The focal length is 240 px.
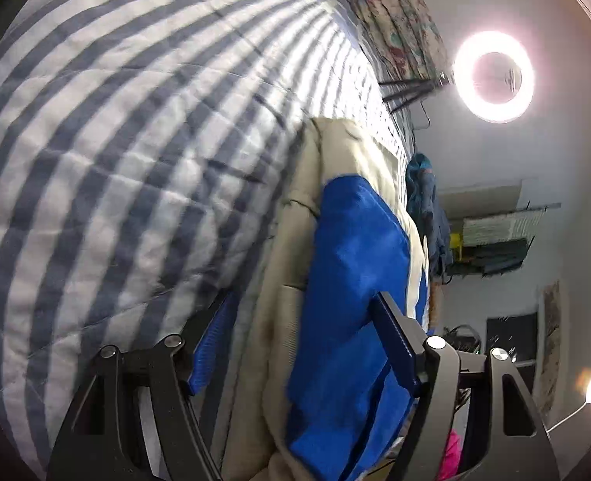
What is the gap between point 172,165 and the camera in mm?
87

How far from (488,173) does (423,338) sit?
8.096 ft

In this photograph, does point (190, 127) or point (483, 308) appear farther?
point (483, 308)

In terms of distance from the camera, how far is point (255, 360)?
0.378ft

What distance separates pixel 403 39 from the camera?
2.194 ft

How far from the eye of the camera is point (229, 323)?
0.104 metres

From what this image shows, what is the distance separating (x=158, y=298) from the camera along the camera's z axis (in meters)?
0.081

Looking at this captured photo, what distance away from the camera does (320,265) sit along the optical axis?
112 millimetres

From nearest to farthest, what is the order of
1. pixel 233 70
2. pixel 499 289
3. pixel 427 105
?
pixel 233 70
pixel 427 105
pixel 499 289

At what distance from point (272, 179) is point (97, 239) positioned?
10.0 centimetres

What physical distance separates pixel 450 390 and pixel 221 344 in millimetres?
92

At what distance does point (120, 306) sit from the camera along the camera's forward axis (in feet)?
0.220

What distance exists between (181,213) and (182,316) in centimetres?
4.2

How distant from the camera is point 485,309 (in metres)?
2.534

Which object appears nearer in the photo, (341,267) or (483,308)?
(341,267)

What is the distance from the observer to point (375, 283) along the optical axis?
4.98 inches

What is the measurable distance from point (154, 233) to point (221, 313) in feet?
0.140

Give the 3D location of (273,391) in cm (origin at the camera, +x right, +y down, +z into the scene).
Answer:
(-1.2, 7.7, 10.6)

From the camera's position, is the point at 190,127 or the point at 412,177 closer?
the point at 190,127

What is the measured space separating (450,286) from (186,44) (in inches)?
146.67

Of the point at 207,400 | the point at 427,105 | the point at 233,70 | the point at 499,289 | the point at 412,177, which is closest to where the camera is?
the point at 207,400

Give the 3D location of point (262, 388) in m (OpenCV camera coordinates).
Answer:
(-0.018, 0.080, 0.112)

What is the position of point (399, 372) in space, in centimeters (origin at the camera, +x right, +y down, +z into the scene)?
(3.9, 5.1, 7.6)
